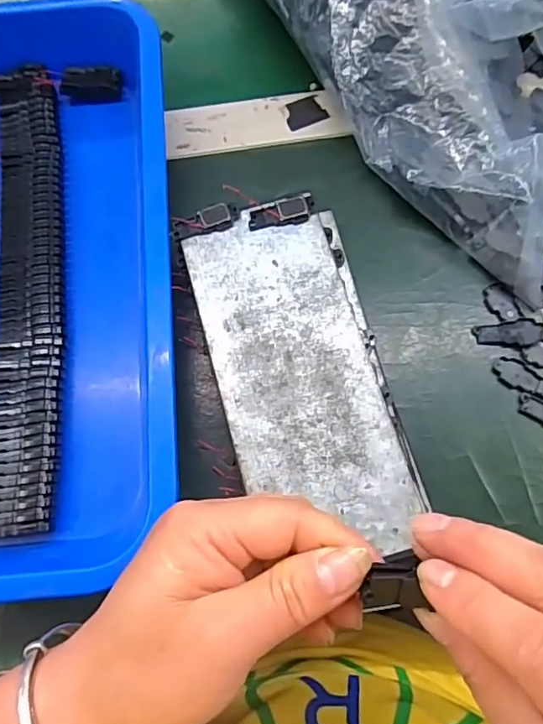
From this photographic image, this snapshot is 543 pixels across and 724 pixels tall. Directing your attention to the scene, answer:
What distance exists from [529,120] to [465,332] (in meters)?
0.17

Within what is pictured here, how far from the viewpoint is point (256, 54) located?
40.7 cm

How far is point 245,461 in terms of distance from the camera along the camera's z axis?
26.3cm

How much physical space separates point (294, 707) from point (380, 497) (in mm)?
126

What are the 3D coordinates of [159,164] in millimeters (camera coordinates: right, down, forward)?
(-66, -115, 310)

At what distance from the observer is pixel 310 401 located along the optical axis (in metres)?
0.27

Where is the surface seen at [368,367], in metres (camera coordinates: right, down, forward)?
(0.050, 0.003, 0.276)

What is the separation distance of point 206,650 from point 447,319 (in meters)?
0.24

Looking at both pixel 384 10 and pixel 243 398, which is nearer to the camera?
pixel 243 398

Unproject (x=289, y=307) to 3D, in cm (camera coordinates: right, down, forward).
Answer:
(0.9, -2.9, 28.8)

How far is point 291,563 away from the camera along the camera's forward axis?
0.18m

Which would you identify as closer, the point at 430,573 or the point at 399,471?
the point at 430,573

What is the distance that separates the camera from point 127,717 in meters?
0.17

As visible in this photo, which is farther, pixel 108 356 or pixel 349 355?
pixel 108 356

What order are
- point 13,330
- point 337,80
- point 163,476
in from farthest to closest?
point 337,80, point 13,330, point 163,476

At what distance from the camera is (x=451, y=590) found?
6.58 inches

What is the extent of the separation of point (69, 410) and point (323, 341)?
15.2 centimetres

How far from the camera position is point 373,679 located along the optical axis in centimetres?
30.1

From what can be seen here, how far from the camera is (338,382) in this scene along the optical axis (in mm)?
275

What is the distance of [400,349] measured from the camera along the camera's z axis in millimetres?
321

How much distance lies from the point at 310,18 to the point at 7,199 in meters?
0.23

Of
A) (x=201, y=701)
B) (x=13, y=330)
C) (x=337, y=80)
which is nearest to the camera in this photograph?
(x=201, y=701)

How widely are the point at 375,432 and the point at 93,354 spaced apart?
0.577 feet
